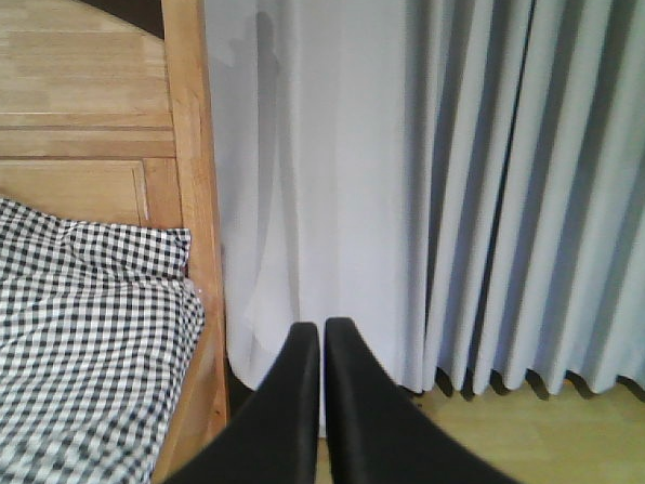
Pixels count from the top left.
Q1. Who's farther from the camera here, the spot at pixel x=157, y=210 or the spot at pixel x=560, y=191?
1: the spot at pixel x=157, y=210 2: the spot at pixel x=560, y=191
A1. 2

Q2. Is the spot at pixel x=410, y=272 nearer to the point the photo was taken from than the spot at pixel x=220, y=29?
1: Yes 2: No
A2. 2

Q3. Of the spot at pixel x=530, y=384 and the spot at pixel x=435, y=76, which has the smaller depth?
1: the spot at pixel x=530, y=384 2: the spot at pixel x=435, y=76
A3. 2

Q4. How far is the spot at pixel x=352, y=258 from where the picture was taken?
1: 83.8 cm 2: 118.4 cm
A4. 2

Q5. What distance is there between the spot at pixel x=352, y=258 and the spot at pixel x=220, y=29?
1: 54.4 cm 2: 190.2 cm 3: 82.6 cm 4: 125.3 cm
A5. 1

